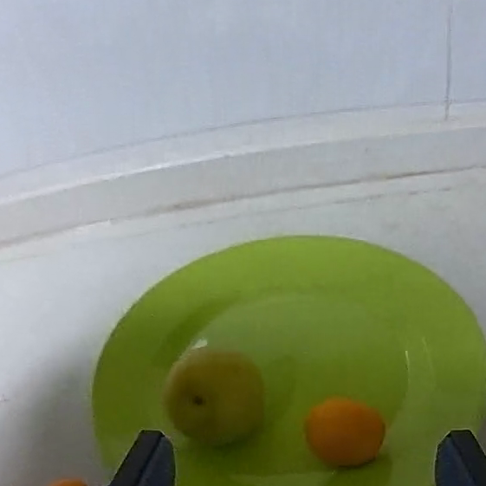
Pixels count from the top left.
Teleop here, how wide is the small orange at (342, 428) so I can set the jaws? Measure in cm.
3.7 centimeters

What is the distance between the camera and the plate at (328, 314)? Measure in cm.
33.5 centimeters

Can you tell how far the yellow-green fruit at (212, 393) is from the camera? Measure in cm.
24.1 centimeters

